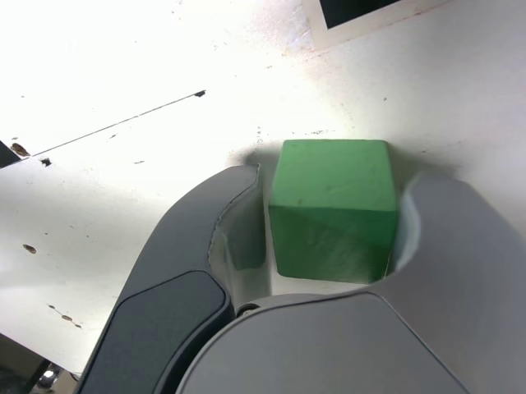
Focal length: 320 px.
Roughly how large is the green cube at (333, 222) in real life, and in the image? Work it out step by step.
True size ≈ 5.2 cm
Edge pixels: (333, 140), (333, 280)
Size in the image = 280 - 140 = 140 px
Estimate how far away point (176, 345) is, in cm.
6.1
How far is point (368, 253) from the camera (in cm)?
10.4
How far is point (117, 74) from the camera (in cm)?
12.6
